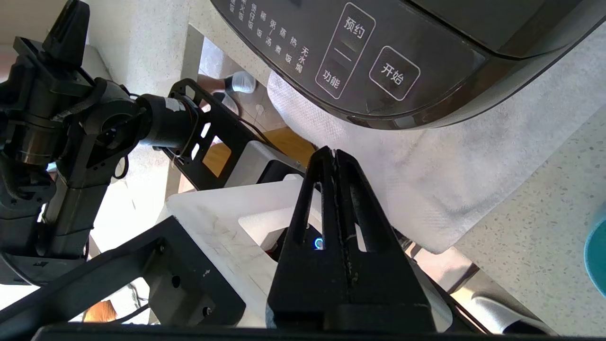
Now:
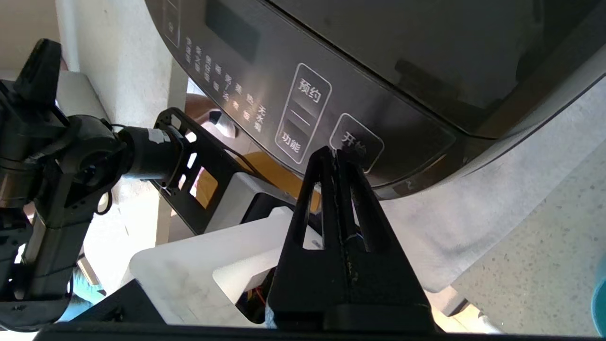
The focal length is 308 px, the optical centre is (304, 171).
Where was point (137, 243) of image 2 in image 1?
[143, 215]
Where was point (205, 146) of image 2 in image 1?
[219, 116]
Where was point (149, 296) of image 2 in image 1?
[186, 230]
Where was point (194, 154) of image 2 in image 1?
[208, 124]
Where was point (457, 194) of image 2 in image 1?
[464, 157]
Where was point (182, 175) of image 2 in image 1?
[196, 144]
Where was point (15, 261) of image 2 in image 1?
[37, 219]
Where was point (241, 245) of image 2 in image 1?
[261, 200]
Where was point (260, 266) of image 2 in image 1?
[276, 224]
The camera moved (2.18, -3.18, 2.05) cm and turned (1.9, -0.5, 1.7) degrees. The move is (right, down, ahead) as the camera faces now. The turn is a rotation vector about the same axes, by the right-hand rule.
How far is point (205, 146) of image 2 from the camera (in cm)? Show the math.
Same point in image 1: (219, 116)
Lens distortion: small
Corrected for the turn = (219, 116) rotated by (-1.9, 0.5, -1.7) degrees = (221, 129)
Parallax in y = 129 - 146 = -17 px
Pixels from centre = 129 - 171 = -42 px
Depth = (focal length * move down - pixels from centre * move ahead) / parallax = (308 * (-3.18) - (-42) * 2.05) / (-17) = (-979.44 - (-86.1)) / (-17) = -893.34 / (-17) = 52.5 cm
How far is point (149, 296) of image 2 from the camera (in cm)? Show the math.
Same point in image 1: (186, 230)
Lens distortion: small
Corrected for the turn = (186, 230) rotated by (-1.9, 0.5, -1.7) degrees = (190, 244)
Parallax in y = 244 - 296 = -52 px
Pixels from centre = 244 - 171 = 73 px
Depth = (focal length * move down - pixels from centre * move ahead) / parallax = (308 * (-3.18) - 73 * 2.05) / (-52) = (-979.44 - 149.65) / (-52) = -1129.09 / (-52) = 21.7 cm
